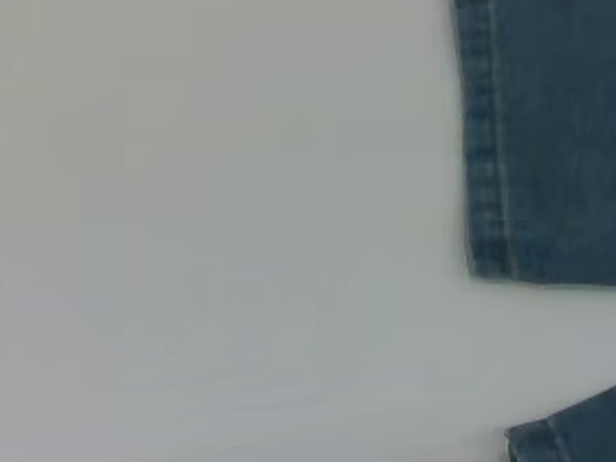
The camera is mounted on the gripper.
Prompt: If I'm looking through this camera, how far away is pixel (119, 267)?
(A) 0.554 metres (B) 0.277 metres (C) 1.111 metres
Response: A

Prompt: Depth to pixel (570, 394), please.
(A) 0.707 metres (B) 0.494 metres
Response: B

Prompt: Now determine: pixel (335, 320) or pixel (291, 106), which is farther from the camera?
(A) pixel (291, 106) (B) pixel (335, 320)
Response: A

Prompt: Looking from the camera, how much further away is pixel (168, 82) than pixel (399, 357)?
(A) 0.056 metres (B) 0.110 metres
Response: B

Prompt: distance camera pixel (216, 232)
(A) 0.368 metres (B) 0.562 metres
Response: B

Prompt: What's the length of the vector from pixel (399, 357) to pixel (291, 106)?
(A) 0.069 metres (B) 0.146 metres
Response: B

